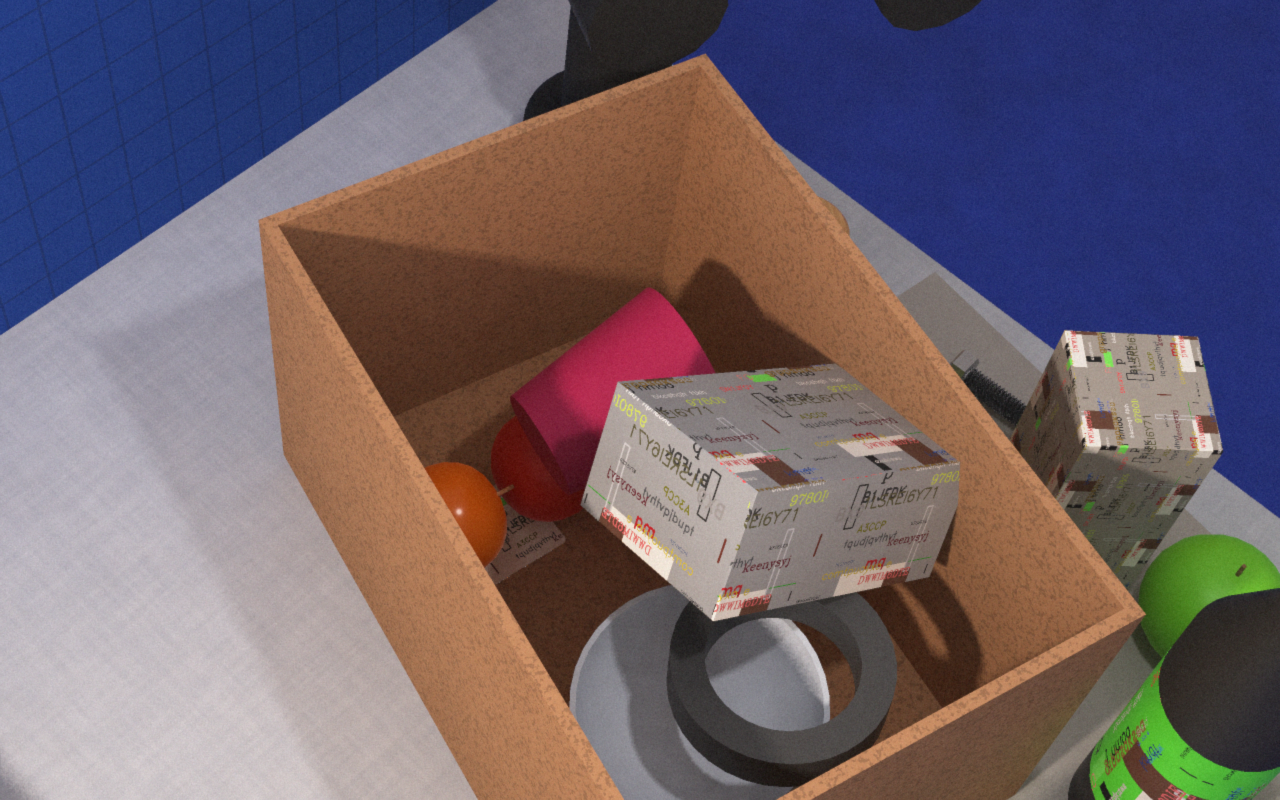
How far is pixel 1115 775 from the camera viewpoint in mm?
959

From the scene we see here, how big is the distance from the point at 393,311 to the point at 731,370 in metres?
0.214

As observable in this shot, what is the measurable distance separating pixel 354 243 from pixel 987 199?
1.349 m

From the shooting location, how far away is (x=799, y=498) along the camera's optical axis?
852mm

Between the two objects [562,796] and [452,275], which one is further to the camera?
[452,275]

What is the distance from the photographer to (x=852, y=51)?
7.512 ft

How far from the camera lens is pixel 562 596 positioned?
3.482 ft

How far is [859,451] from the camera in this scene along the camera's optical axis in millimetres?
901

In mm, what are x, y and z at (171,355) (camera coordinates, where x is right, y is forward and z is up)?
(-283, 1127, 27)

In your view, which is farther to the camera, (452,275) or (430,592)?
(452,275)

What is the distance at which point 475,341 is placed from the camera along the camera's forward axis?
3.605 feet

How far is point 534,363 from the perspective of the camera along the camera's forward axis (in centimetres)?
114.7

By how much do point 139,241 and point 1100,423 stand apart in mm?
604

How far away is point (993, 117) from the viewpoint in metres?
2.253

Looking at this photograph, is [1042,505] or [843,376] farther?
[843,376]

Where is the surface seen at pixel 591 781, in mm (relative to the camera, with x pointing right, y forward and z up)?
(-20, 776, -159)

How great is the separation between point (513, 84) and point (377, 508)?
0.440m
